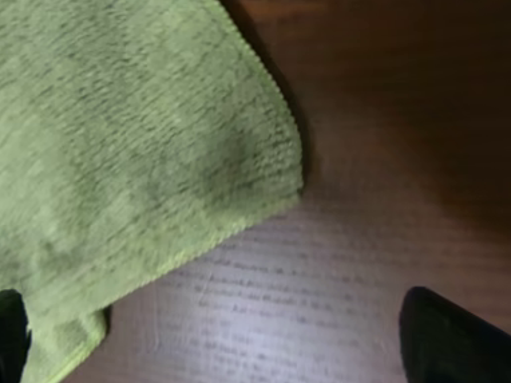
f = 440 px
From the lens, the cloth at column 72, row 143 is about 16.3 cm away.
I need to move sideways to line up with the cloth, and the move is 5.1 cm left.
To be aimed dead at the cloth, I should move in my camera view up.
